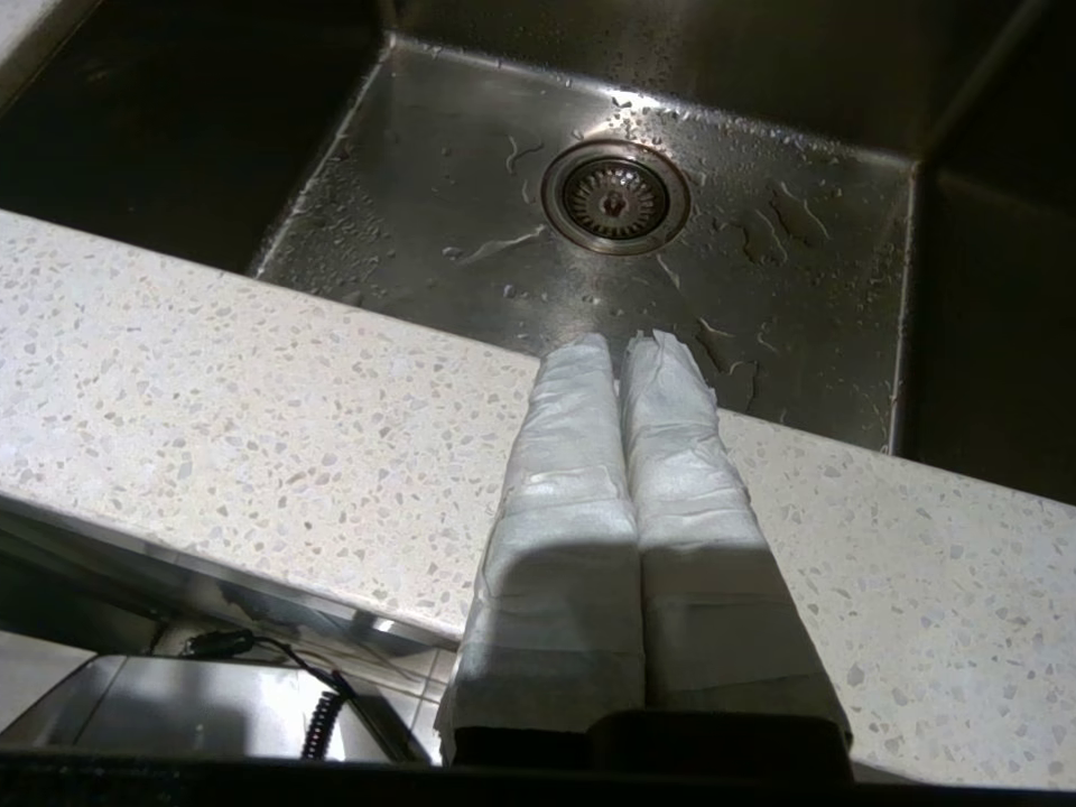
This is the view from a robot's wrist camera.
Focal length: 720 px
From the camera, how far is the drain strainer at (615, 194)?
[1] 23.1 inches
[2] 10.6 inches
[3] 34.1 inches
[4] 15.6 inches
1

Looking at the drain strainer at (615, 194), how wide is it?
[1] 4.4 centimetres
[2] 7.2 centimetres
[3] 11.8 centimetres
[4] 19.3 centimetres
3

